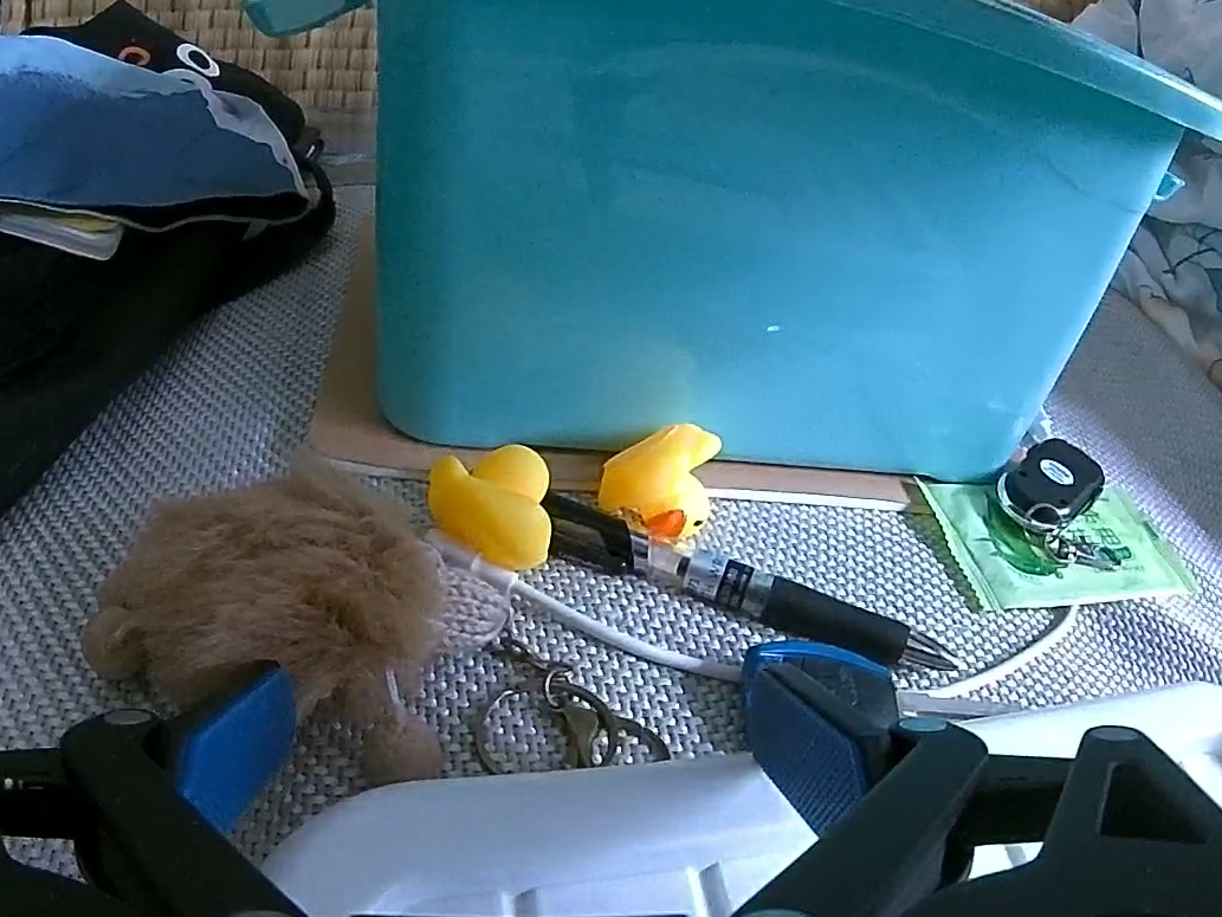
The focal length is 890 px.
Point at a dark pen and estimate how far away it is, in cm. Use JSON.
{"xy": [589, 535], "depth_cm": 22.6}
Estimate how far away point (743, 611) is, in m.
0.214
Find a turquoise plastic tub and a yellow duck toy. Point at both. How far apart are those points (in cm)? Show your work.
Turquoise plastic tub: pixel (806, 199), depth ≈ 20.5 cm
Yellow duck toy: pixel (648, 482), depth ≈ 22.8 cm
Difference in the image plane ≈ 8.0 cm
Depth difference = 22.8 - 20.5 = 2.3 cm
Total distance = √(difference in the image plane² + depth difference²) = √(8.0² + 2.3²) = 8.3 cm
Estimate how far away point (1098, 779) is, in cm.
7.5
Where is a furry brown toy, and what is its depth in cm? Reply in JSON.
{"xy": [306, 573], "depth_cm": 15.5}
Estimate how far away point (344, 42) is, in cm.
45.7
